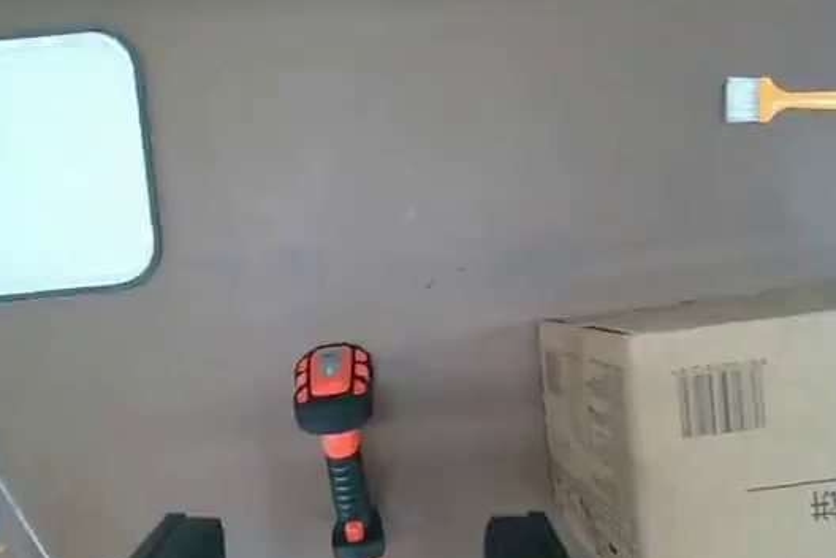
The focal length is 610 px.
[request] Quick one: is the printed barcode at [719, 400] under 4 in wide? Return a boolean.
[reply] True
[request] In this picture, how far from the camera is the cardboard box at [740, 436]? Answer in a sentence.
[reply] The cardboard box at [740, 436] sits 37.9 cm from the camera.
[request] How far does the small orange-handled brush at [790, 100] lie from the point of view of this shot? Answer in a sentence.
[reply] From the lens, the small orange-handled brush at [790, 100] is about 59.9 cm away.
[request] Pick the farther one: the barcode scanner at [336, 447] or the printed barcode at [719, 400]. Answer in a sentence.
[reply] Comparing the barcode scanner at [336, 447] with the printed barcode at [719, 400], the object at greater depth is the barcode scanner.
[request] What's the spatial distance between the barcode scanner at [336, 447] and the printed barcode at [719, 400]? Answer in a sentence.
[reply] distance from the barcode scanner at [336, 447] to the printed barcode at [719, 400] is roughly 30.6 cm
